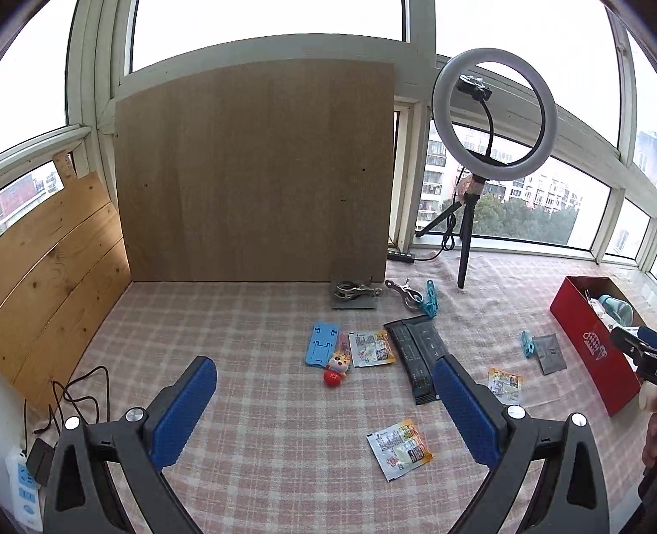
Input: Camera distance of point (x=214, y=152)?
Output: Maybe 0.393 m.
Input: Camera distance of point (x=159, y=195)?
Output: Maybe 0.412 m.
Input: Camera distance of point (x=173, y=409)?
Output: Maybe 0.064 m.
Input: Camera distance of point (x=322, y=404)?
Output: Maybe 0.287 m.
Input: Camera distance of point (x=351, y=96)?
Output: Maybe 0.368 m.
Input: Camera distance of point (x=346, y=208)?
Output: Maybe 0.440 m.
